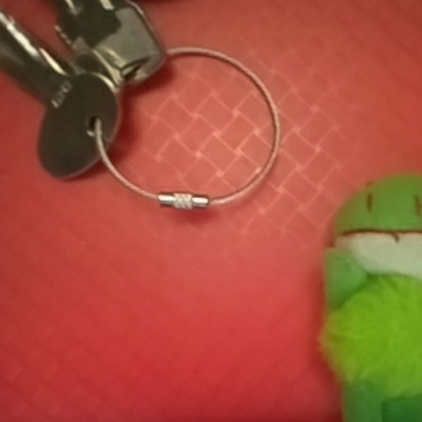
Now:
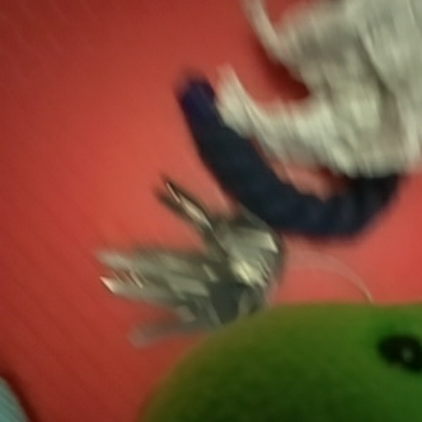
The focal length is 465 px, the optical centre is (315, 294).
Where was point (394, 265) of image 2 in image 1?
[247, 8]
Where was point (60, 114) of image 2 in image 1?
out of view
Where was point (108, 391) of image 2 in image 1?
out of view
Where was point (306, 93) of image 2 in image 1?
out of view
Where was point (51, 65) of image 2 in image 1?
out of view
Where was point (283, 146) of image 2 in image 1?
out of view
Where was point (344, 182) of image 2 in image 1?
out of view
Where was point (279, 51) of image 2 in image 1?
out of view
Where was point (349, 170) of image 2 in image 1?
out of view
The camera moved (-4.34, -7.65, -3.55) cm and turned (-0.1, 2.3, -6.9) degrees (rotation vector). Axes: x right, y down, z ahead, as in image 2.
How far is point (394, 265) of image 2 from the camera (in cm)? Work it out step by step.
In image 1: (247, 8)
Lens distortion: too large to triangulate
Estimated depth ~ 16.7 cm
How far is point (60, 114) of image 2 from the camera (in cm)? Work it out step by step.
In image 1: out of view, so can't triangulate
Estimated depth ~ 14.9 cm
